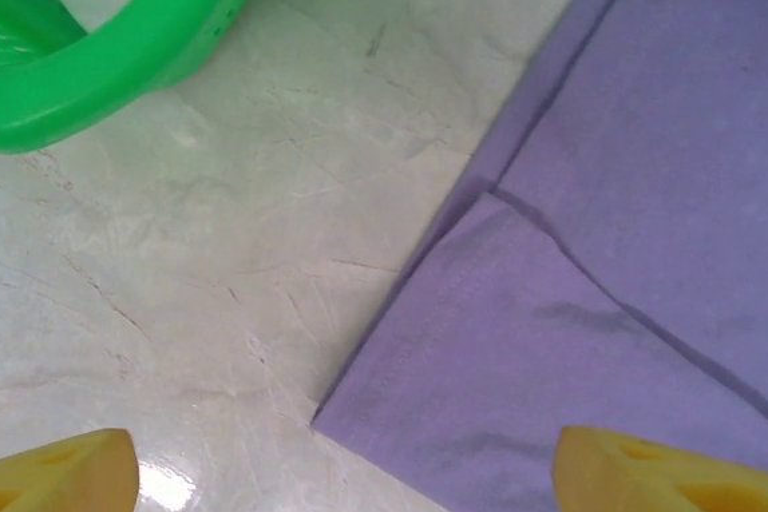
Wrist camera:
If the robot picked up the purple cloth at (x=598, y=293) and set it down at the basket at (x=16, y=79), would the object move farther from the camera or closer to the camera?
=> closer
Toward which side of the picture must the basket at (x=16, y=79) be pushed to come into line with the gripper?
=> right
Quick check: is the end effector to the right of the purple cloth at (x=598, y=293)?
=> no
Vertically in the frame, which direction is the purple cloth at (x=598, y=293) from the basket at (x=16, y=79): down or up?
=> down
